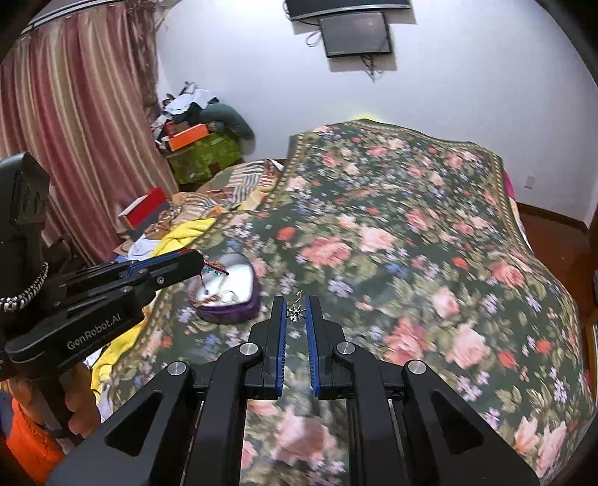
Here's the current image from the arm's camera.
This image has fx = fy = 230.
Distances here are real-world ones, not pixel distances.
From the spot at (249, 305) to the spot at (355, 384) it is 212 mm.
Looking through the camera, the spot at (119, 376) is about 248 mm away.
Depth comparison of the spot at (459, 311) and the spot at (173, 175): the farther is the spot at (173, 175).
The spot at (249, 305) appears at a camera distance of 259 mm.
